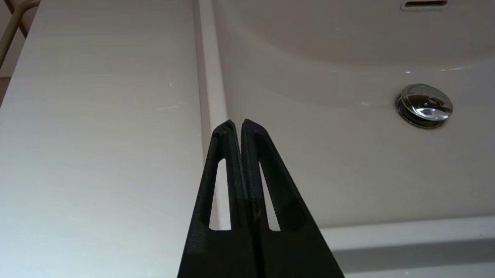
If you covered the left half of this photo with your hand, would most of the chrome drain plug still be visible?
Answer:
yes
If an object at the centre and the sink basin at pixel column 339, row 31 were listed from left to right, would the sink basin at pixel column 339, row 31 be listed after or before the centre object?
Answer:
after
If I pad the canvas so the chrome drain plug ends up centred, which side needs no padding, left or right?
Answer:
left
